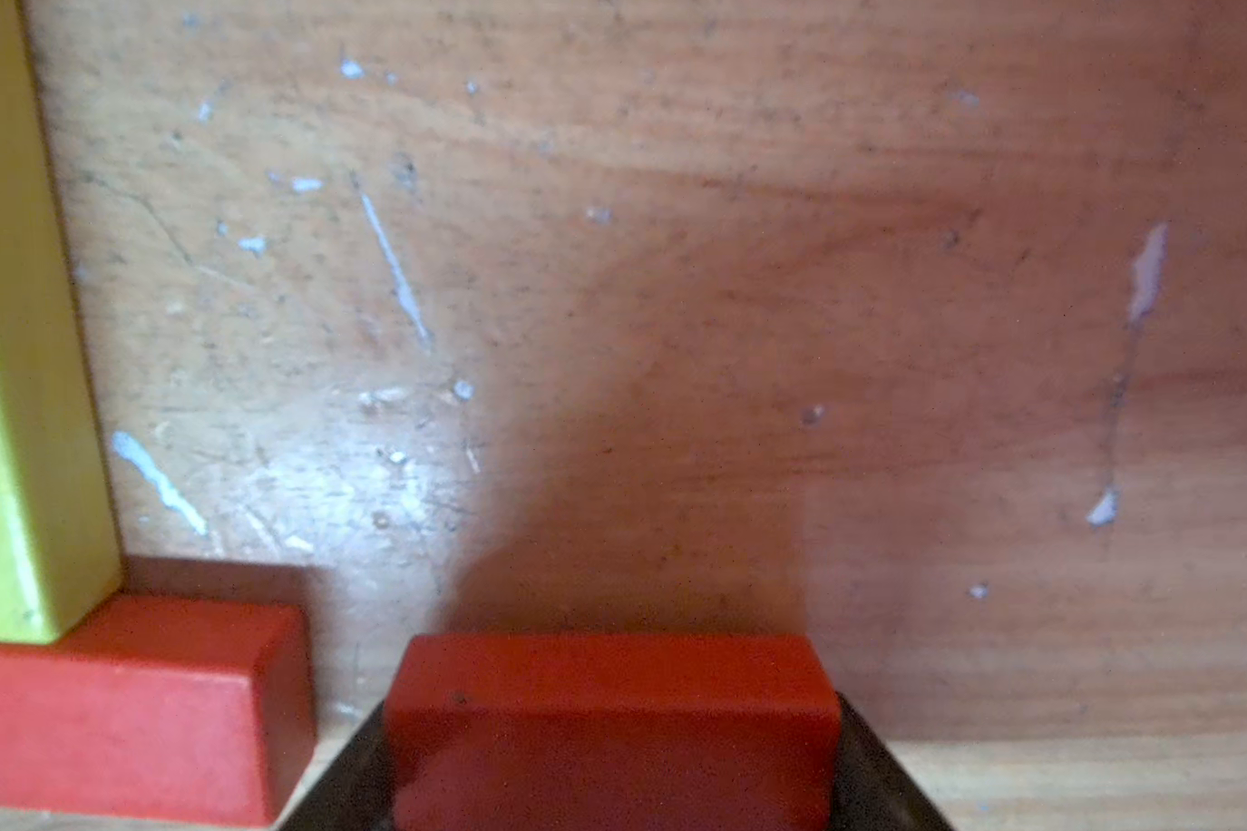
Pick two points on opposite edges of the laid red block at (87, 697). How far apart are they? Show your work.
True size ≈ 3.0 cm
Edges: (80, 813), (93, 613)
Apparent size = sqrt((93 - 80)^2 + (813 - 613)^2) = 200 px
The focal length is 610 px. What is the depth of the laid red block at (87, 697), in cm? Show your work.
Distance = focal length * true size / apparent size = 610 * 3.0 / 200 = 9.2 cm
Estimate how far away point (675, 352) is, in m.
0.09
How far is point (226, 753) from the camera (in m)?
0.09
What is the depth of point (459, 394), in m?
0.09
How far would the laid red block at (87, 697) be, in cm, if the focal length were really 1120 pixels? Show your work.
Distance = focal length * true size / apparent size = 1120 * 3.0 / 200 = 16.8 cm
